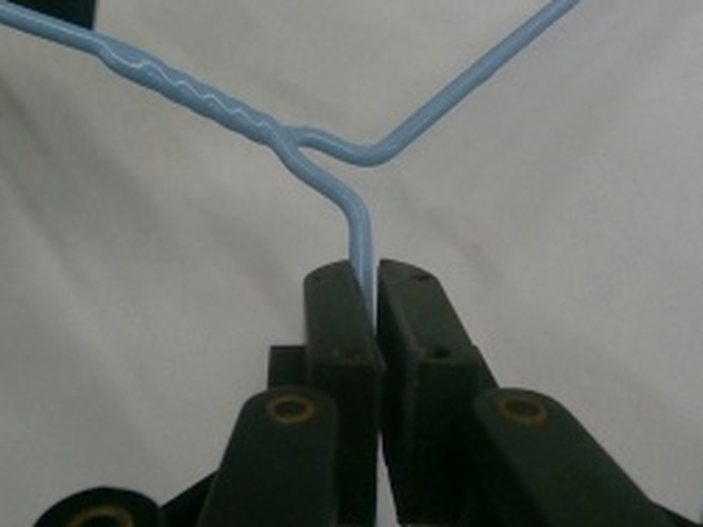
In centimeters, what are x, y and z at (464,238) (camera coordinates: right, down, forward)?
(3.0, -0.7, 16.4)

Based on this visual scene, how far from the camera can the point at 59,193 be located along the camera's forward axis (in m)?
0.179

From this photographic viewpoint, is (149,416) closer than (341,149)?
Yes

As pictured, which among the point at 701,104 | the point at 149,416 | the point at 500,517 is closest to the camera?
the point at 500,517

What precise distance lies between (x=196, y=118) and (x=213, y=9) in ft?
0.147

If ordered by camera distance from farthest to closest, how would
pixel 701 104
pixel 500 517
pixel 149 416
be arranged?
pixel 701 104, pixel 149 416, pixel 500 517

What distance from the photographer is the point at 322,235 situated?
0.168 metres

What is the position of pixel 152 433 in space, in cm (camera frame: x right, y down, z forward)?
(-5.0, 4.3, 14.8)

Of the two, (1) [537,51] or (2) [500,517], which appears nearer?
(2) [500,517]

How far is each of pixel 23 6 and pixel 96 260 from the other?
0.068 m

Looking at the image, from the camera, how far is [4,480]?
0.145 metres

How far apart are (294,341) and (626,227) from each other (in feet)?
0.299

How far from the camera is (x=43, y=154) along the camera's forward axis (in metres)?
0.186

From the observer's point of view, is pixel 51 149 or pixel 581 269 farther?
pixel 51 149

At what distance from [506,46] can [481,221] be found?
0.061m

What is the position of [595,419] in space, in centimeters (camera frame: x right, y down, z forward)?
(5.6, 3.6, 14.3)

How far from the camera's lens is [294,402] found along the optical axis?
0.069m

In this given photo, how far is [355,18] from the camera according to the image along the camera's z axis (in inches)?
7.84

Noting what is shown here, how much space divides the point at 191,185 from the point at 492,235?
0.087 m

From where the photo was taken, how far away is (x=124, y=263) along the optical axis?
16.8cm

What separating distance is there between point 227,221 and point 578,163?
0.099m

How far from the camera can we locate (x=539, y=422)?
68 millimetres

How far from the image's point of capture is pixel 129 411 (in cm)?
15.1
